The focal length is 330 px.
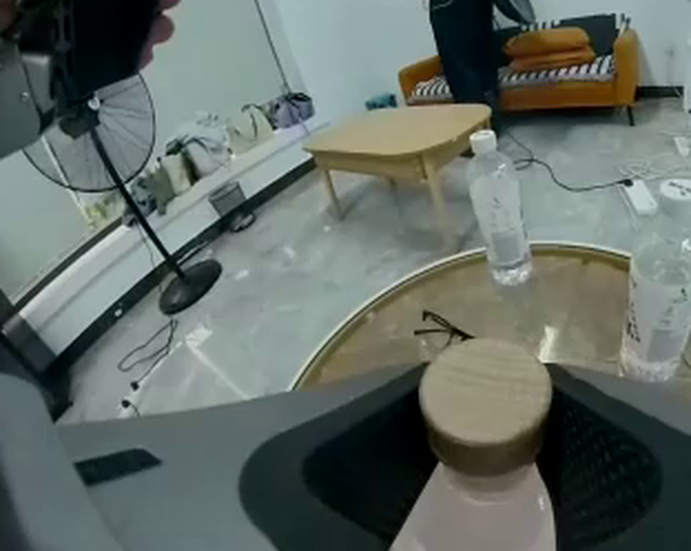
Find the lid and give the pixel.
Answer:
(481, 403)

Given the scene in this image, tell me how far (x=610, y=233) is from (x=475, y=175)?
3.128 feet

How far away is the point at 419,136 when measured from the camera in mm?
1122

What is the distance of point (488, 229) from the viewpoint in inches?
15.49

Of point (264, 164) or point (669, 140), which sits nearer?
point (669, 140)

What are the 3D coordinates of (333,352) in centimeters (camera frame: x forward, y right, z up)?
(55.1, -2.1, -11.9)

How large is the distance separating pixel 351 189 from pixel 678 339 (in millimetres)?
2147

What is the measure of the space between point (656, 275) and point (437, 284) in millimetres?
380

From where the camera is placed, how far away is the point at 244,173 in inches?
100.65

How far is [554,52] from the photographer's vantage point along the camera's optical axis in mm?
1444

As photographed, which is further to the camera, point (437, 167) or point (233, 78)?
point (233, 78)

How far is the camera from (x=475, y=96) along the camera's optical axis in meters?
1.62

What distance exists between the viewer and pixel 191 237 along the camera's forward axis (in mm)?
2445

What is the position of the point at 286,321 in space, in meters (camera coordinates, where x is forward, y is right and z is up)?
(1.467, -0.238, -0.187)

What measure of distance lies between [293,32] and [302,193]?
1.30 m

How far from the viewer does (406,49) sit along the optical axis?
2684 mm

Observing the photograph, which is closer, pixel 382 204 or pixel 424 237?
pixel 424 237

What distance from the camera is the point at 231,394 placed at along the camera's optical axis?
130.5 cm
